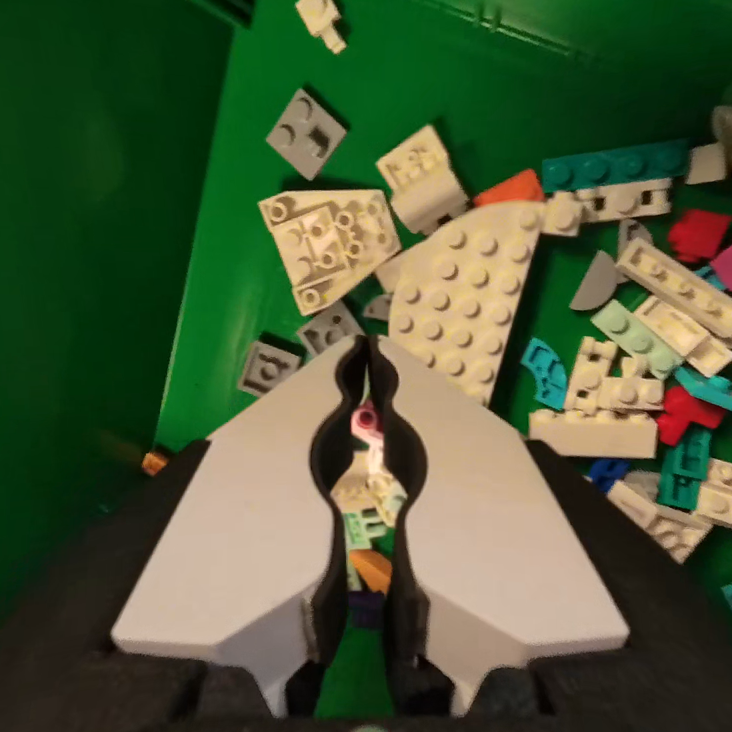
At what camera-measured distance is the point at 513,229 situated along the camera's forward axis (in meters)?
0.132

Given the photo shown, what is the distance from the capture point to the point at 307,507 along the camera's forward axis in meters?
0.081

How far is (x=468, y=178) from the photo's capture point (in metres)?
0.141

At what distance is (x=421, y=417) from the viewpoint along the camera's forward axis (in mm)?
102

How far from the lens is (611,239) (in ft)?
0.449

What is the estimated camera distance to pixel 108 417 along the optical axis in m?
0.160

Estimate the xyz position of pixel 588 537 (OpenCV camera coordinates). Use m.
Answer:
(0.033, 0.025, 0.076)

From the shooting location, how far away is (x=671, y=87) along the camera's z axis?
12.3 cm

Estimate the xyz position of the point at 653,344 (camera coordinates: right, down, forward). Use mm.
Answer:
(74, -5, 137)

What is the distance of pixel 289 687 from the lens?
16.1 centimetres

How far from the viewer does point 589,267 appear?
140mm
